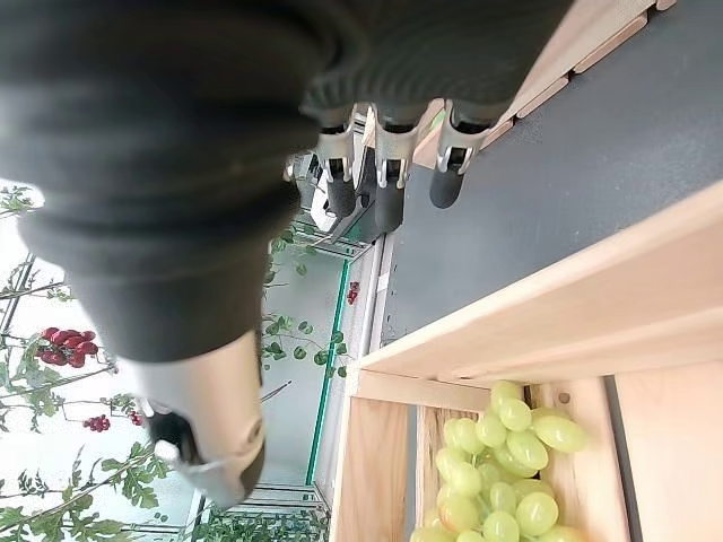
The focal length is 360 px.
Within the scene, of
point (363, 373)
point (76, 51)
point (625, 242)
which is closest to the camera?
point (76, 51)

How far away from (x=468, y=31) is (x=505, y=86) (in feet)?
0.070

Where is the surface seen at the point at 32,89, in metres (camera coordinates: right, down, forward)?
(-0.035, -0.022, 0.040)

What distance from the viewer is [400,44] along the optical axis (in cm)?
6.1

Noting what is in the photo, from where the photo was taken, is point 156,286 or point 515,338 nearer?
point 156,286

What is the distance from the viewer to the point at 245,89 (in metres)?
0.047

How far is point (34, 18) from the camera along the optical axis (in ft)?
0.118

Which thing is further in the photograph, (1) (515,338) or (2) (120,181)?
(1) (515,338)

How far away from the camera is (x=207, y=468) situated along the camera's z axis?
7.4 cm

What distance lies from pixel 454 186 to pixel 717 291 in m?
0.107

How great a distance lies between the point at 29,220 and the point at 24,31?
0.024 meters

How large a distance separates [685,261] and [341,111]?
0.354 feet

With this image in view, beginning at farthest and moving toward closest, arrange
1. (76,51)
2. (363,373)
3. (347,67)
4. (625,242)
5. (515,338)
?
(363,373) > (515,338) > (625,242) > (347,67) > (76,51)

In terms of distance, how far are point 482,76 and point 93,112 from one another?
68 millimetres

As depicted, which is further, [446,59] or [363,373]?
[363,373]

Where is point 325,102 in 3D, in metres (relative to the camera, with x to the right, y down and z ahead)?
(-0.004, -0.039, 0.075)

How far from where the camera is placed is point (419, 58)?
0.065 meters

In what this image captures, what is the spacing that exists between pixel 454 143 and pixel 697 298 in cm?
9.7

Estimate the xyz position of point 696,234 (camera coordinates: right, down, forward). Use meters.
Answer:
(0.077, -0.012, 0.078)

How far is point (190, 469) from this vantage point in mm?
73

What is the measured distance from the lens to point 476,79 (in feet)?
0.236

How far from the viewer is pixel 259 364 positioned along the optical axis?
0.072 m

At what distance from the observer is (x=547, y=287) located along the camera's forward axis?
0.372 ft
